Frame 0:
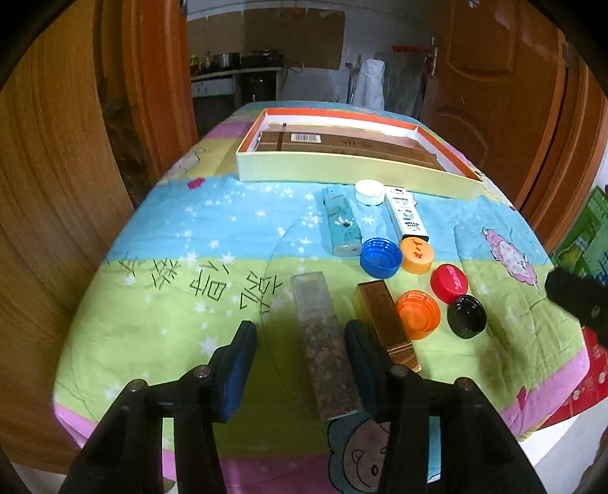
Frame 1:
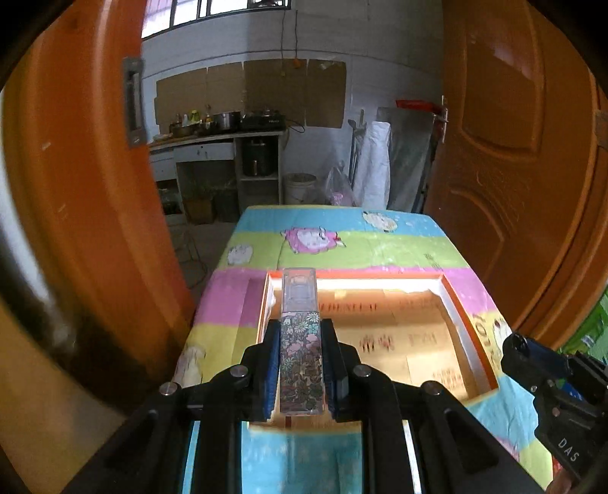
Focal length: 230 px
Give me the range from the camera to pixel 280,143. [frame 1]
The depth is 148.6 centimetres.

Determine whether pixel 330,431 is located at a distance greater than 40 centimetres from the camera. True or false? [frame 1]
false

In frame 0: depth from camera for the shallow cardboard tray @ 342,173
It's about 22.4 centimetres away.

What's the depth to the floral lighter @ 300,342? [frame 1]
The depth is 10.6 centimetres.

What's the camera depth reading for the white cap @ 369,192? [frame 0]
20.9 centimetres.

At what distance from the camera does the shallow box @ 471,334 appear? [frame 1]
I'd estimate 26.1 centimetres.

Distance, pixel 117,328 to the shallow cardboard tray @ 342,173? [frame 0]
I'd say 24.0 centimetres.

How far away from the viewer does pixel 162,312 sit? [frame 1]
I'd say 24.3 centimetres.

